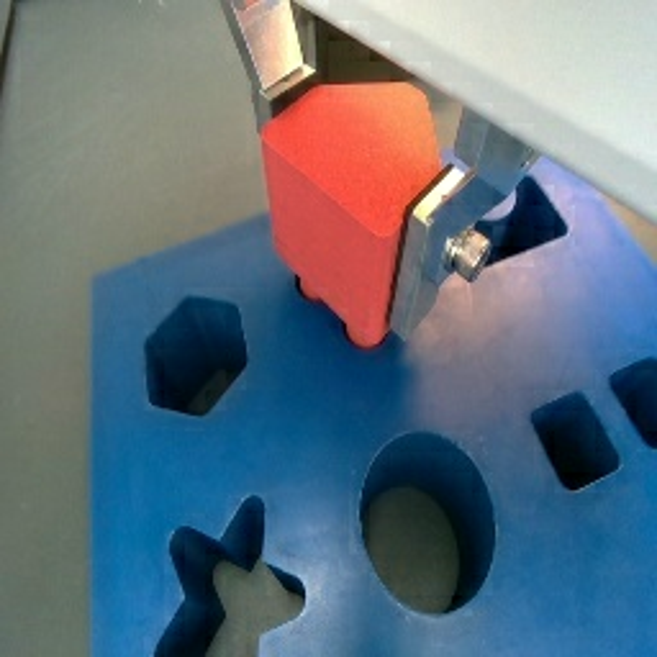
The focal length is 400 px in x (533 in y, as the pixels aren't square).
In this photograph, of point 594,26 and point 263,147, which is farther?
point 263,147

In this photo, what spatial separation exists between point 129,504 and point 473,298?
14.1cm

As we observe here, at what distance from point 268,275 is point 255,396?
43mm

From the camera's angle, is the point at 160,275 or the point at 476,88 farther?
the point at 160,275

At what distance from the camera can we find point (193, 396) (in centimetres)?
19.9

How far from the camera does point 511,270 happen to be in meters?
0.167

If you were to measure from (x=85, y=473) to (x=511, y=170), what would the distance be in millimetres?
205

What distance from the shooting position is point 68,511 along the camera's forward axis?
18.7 cm

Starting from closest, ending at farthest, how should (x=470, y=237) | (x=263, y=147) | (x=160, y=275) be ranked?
(x=470, y=237), (x=263, y=147), (x=160, y=275)

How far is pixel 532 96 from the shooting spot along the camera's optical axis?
0.063m

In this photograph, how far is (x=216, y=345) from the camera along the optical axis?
0.627ft

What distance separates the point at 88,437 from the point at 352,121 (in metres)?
0.173

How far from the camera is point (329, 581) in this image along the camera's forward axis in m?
0.123

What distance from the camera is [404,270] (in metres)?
0.119

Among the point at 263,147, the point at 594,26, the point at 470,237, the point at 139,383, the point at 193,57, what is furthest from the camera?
the point at 193,57

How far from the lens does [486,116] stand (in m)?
0.070

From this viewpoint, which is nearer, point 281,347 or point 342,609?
point 342,609

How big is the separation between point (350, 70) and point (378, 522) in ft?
0.792

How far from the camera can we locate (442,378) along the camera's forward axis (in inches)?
5.86

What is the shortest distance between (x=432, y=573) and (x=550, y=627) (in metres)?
0.055

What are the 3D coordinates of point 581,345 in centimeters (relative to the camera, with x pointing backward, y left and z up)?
(-15.1, -9.9, -0.4)

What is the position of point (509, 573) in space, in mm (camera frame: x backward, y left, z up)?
(-121, -57, -55)

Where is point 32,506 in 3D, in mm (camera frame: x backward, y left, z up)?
(-189, 137, -63)
